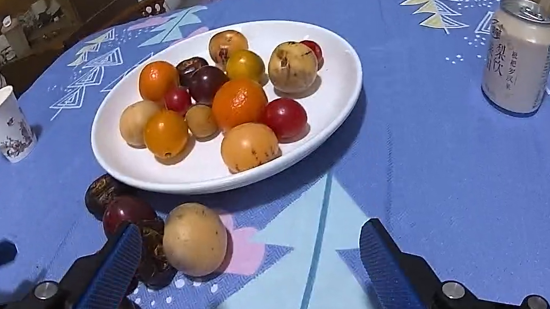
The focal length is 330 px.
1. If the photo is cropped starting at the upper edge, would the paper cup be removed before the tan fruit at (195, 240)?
yes
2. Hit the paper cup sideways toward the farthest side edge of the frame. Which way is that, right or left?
right
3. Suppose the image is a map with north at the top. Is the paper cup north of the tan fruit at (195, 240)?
yes
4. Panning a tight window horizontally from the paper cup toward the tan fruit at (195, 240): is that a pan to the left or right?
right
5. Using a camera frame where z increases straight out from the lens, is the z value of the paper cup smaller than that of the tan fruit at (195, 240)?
no
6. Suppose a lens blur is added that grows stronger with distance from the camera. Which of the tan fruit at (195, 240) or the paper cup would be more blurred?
the paper cup
